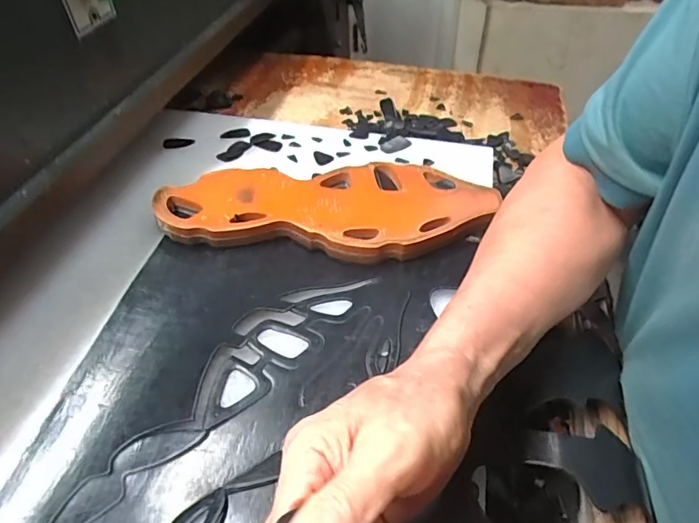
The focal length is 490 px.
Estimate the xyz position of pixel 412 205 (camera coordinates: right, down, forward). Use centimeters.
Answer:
(6.0, -5.3, 46.6)

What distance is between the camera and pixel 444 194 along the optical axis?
477 mm

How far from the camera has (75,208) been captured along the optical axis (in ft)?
1.566

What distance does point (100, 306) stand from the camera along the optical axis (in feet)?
1.367

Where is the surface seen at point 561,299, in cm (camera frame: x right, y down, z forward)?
(13.4, 2.4, 30.9)

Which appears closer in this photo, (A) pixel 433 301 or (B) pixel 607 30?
(A) pixel 433 301

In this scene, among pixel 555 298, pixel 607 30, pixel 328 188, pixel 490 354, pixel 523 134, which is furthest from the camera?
pixel 607 30

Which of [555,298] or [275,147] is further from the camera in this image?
[275,147]

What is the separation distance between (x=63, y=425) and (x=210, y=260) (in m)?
0.175

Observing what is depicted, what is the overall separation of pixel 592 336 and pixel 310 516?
310mm

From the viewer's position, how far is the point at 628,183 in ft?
1.024

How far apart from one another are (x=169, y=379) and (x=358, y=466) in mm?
215

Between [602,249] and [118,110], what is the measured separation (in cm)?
45.9

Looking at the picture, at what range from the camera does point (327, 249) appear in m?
0.447

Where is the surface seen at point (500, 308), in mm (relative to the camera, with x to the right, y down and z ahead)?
(86, 27, 279)

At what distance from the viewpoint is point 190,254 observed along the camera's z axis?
0.454m

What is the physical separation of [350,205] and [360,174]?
0.149 feet

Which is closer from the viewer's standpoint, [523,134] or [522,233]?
[522,233]

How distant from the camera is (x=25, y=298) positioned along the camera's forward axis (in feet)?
1.362

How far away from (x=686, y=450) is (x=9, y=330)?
474 millimetres

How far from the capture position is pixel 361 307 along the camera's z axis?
40.6 cm

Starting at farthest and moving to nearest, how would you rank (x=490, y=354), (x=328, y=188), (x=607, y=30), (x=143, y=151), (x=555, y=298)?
1. (x=607, y=30)
2. (x=143, y=151)
3. (x=328, y=188)
4. (x=555, y=298)
5. (x=490, y=354)

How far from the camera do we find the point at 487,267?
30.2 centimetres
